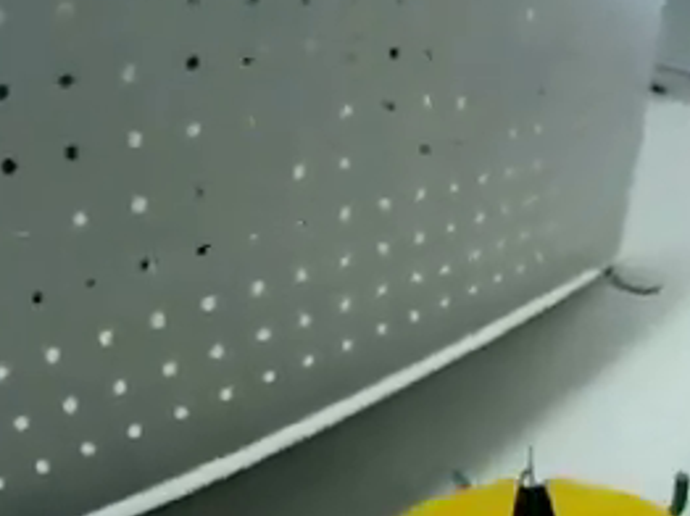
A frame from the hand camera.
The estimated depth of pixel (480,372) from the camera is 14.4 inches.
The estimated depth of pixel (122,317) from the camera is 9.0 inches.
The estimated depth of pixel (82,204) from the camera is 7.9 inches.
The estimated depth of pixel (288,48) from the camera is 8.9 inches.
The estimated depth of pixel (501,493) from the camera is 3.9 inches.
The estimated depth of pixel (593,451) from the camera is 11.3 inches.
